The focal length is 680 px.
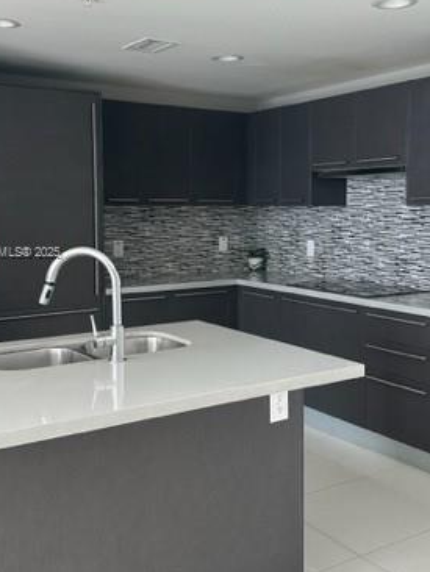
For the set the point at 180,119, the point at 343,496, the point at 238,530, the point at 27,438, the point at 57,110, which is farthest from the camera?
the point at 180,119

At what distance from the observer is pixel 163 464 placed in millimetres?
2294

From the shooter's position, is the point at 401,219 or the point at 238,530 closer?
the point at 238,530

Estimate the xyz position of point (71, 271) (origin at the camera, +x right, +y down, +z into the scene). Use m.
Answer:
(-0.88, -0.10, 4.26)

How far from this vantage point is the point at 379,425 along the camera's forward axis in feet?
13.2

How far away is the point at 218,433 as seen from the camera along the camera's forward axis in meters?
2.39

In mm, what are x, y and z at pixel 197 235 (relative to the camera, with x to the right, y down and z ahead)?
(-138, -420, 5611)

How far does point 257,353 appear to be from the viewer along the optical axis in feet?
8.41

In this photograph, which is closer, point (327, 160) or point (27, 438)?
point (27, 438)

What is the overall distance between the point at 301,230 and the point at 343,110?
48.0 inches

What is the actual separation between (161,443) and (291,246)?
3.48 meters

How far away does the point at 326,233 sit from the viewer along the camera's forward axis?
5.21 meters

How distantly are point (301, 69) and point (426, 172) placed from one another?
110 centimetres

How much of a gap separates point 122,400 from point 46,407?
8.2 inches

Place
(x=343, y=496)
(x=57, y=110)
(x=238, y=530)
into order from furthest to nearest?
(x=57, y=110) → (x=343, y=496) → (x=238, y=530)

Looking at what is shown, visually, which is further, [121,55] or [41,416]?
[121,55]

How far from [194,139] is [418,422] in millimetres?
2663

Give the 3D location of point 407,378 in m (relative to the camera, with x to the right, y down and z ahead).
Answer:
(1.08, 0.52, 3.81)

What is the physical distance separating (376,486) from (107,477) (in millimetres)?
1894

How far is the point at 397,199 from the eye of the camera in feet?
15.0

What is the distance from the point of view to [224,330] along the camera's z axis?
3057mm

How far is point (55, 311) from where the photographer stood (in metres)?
4.24

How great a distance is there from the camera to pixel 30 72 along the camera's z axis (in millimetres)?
4465
